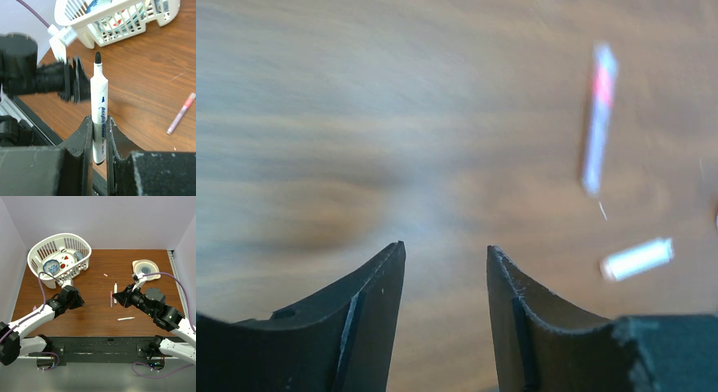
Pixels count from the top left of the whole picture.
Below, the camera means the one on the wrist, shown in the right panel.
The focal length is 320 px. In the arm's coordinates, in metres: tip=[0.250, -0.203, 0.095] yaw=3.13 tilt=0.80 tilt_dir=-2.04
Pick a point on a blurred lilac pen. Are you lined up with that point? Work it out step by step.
Blurred lilac pen: at (598, 118)
Going straight down, the gripper lands at: (399, 217)
Offset right in the image ≈ 0.177 m
Offset up in the image ≈ 0.076 m
Image right, in the arm's axes = (cos(yaw), sin(yaw)) = (cos(3.13), sin(3.13)) = (-1.000, 0.012)
Image up, in the arm's axes = (-sin(yaw), cos(yaw)) = (-0.012, -1.000)
Move = offset right · image right + offset up · image up = 0.177 · (-1.000, 0.012) + 0.076 · (-0.012, -1.000) = (-0.178, -0.074) m
Target = tip + move = (0.250, -0.203) + (-0.178, -0.074) = (0.072, -0.277) m
Length of the move = √((-0.178)² + (-0.074)²) = 0.193 m
Lined up (within 0.02 m)? 0.193 ≥ 0.02, so no
